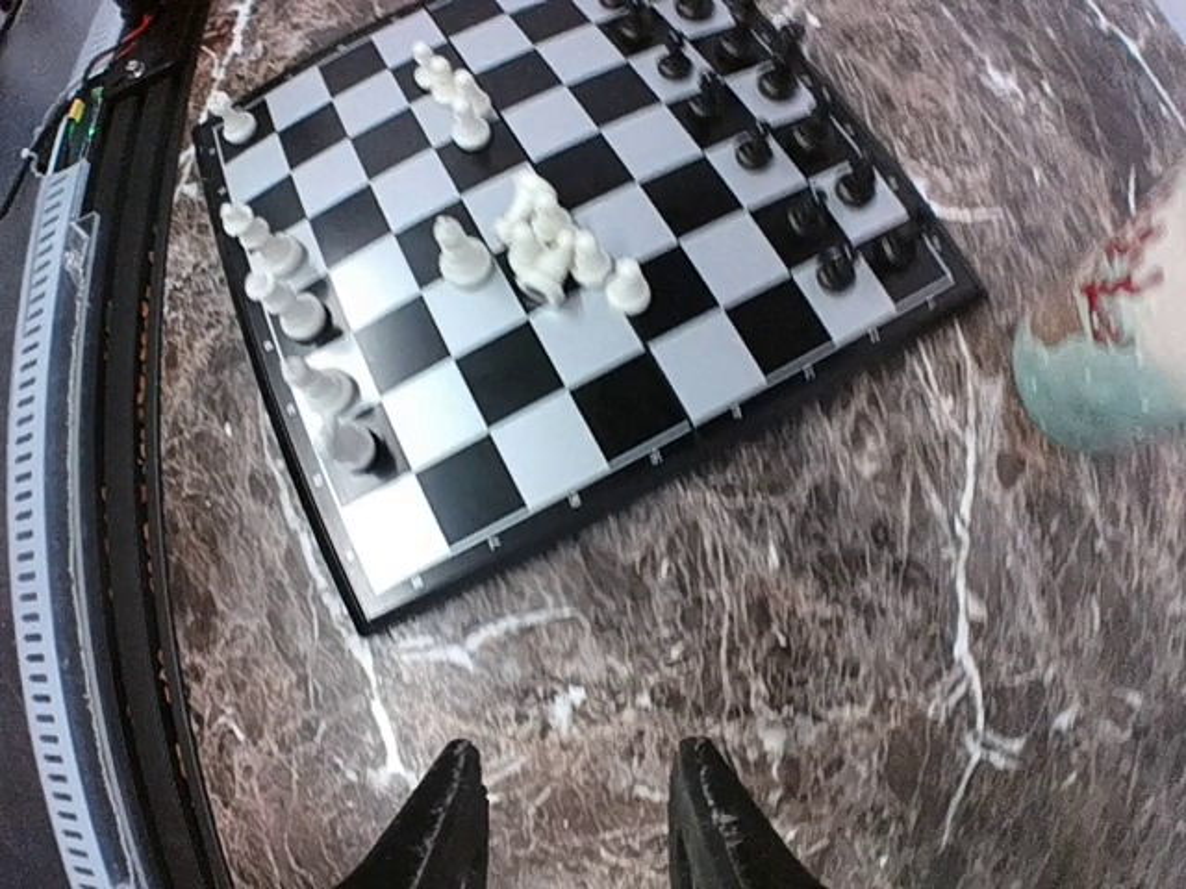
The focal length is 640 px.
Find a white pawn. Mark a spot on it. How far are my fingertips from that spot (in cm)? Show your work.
Where the fingertips would meet: pixel (578, 768), depth ≈ 9.4 cm
White pawn: pixel (467, 263), depth ≈ 23.0 cm
Ahead = object depth - fingertip depth = 23.0 - 9.4 = 13.6 cm
Right of the fingertips ≈ -4.1 cm
Down from the fingertips ≈ -12.0 cm
Distance = √(ahead² + right² + down²) = √(13.6² + (-4.1)² + (-12.0)²) = 18.6 cm
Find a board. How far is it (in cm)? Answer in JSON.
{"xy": [525, 417], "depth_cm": 22.6}
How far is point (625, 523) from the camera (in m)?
0.23
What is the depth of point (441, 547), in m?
0.22
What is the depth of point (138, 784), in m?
0.23
